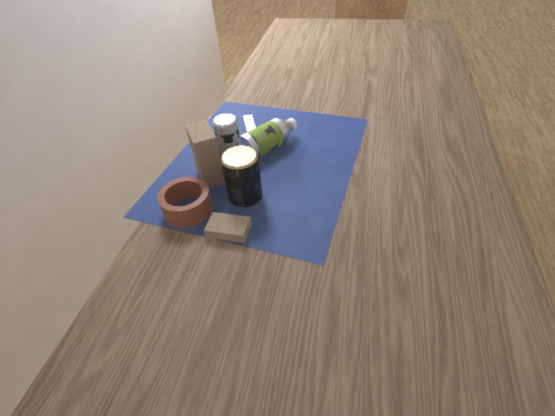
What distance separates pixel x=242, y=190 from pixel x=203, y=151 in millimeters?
approx. 116 millimetres

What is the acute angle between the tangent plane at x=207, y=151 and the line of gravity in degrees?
approx. 0 deg

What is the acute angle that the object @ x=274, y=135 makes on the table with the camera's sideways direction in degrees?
approx. 42 deg

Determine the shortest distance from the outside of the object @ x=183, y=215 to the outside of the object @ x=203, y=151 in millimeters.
approx. 15 millimetres

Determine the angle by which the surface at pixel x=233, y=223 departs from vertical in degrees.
approx. 90 deg

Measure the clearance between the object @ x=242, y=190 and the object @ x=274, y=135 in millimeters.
approx. 71 millimetres

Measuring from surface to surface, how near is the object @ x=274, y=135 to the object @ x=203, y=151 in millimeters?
approx. 64 millimetres

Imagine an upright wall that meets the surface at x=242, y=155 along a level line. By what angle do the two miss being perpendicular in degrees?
approx. 0 deg

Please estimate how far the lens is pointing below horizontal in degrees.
approx. 45 deg

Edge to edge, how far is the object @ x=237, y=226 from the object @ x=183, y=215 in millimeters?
approx. 15 millimetres

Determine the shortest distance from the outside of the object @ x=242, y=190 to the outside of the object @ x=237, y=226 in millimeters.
approx. 38 millimetres

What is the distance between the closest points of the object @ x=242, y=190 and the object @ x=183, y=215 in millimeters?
approx. 35 millimetres

